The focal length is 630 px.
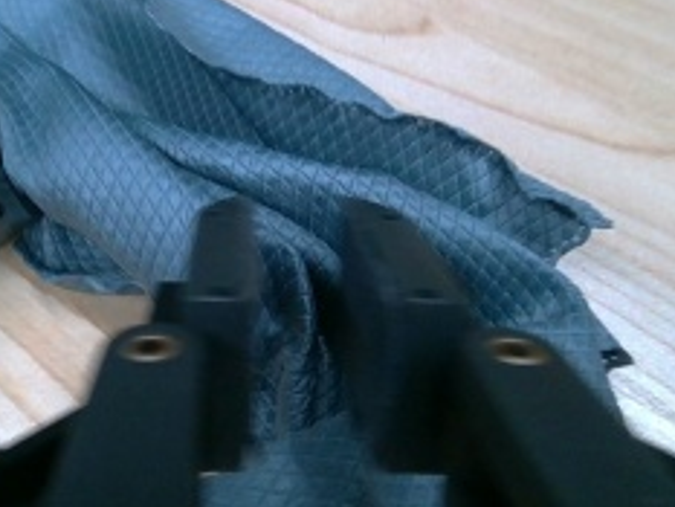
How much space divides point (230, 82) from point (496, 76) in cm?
6.7

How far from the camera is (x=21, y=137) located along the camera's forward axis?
4.31 inches

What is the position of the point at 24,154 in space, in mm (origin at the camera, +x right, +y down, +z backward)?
(-56, -18, -106)

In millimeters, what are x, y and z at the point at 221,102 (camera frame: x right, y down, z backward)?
(-26, -33, -135)

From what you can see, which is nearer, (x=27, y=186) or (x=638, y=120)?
(x=27, y=186)

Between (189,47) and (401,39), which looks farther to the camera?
(401,39)

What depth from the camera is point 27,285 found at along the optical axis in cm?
13.3

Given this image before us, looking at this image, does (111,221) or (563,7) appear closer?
(111,221)

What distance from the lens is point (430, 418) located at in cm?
7.9

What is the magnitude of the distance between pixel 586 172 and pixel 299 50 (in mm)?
70

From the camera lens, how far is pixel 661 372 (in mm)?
132

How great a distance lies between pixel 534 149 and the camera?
0.497ft

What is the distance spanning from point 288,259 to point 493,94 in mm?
82

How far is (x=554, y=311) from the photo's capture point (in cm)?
10.9

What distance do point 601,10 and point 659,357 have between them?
0.09 metres

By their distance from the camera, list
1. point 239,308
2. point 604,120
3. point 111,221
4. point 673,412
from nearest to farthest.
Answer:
point 239,308 < point 111,221 < point 673,412 < point 604,120

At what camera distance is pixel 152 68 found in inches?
5.66

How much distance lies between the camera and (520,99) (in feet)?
0.51

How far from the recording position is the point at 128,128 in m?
0.11

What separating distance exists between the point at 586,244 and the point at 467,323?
7.4 centimetres

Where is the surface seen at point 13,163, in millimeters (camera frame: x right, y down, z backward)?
(-59, -16, -106)

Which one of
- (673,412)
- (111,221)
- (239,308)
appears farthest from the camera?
(673,412)

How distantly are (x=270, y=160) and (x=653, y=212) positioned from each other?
0.282 ft
